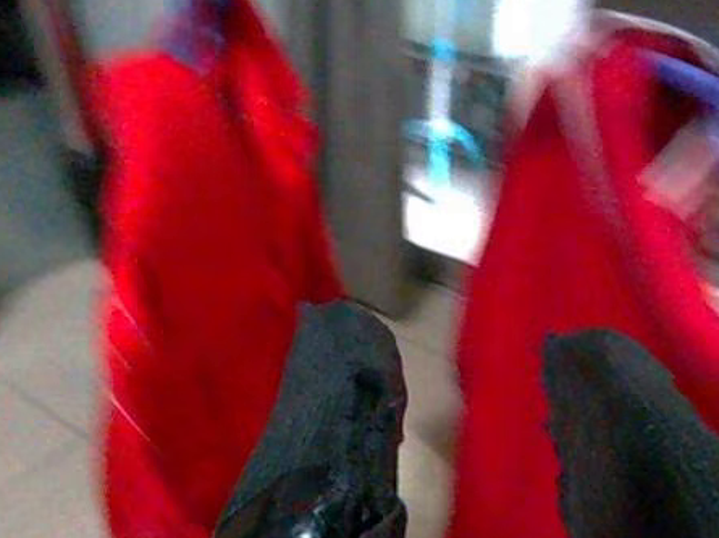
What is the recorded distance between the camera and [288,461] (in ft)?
0.220

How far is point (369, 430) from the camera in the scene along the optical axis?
0.072 m

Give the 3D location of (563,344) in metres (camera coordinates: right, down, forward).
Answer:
(0.030, 0.011, 0.094)

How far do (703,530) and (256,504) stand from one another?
0.141ft

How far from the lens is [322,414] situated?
0.071 metres

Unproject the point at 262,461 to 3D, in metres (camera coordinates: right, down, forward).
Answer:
(-0.010, 0.020, 0.069)

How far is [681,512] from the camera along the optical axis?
6.0cm

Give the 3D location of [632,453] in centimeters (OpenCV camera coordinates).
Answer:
(3.0, 2.0, 6.8)

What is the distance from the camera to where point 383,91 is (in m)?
1.024

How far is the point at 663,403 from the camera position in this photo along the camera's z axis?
7.0 cm

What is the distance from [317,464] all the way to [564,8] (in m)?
0.625

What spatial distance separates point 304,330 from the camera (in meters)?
0.089

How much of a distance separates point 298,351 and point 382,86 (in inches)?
38.78

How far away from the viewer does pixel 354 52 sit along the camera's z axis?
102.5 cm

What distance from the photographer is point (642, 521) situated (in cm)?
6.5

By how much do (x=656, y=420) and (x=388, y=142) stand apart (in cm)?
102.3
